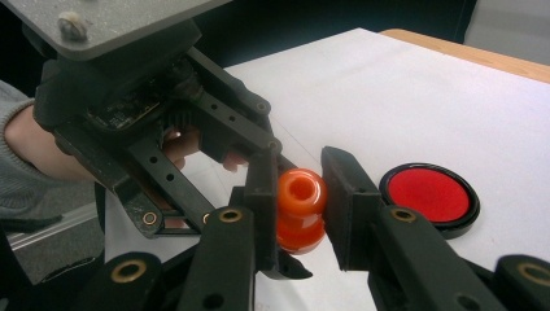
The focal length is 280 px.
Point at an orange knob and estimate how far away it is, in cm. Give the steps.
Position in the image: (302, 188)
Edge pixels: (302, 169), (302, 253)
Size in pixels = 253 - 169 = 84 px
Real size: about 2.9 cm
Distance = focal length * real size / size in pixels = 280 * 2.9 / 84 = 9.7 cm
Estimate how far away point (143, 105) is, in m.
0.113
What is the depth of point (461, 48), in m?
0.477
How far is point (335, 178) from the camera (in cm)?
8.3
